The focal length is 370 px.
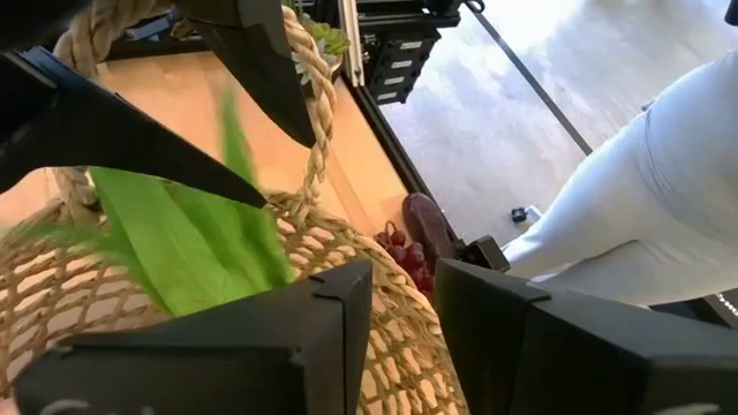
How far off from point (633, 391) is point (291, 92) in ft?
0.43

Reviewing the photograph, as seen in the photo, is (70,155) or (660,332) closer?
(660,332)

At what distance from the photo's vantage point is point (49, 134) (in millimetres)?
86

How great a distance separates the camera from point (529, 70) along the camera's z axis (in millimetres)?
2006

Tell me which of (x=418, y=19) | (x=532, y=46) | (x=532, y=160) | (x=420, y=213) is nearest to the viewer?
(x=420, y=213)

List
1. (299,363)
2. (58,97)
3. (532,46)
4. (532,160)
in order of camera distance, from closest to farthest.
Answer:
(299,363), (58,97), (532,160), (532,46)

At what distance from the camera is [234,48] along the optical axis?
0.13m

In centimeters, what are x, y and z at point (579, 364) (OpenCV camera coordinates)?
(2.8, 2.1, 5.0)

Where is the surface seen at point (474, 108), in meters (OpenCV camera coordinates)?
(0.494, -0.486, 1.793)

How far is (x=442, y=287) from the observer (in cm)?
9.8

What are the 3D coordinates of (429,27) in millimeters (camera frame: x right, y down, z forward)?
(106, -336, 682)

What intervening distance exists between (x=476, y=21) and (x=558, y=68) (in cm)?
54.7

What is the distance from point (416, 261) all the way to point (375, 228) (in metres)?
0.09

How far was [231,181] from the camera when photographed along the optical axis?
14.3 cm

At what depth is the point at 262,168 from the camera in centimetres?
47.2

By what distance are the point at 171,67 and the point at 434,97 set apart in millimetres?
1407

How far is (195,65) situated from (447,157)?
1.21 m

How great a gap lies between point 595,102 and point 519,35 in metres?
0.58

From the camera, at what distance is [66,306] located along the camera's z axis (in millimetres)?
283

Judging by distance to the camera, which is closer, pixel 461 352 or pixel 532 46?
pixel 461 352

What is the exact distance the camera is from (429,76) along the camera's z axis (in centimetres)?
181.4

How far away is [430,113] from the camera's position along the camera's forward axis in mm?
1679

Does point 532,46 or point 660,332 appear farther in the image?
point 532,46
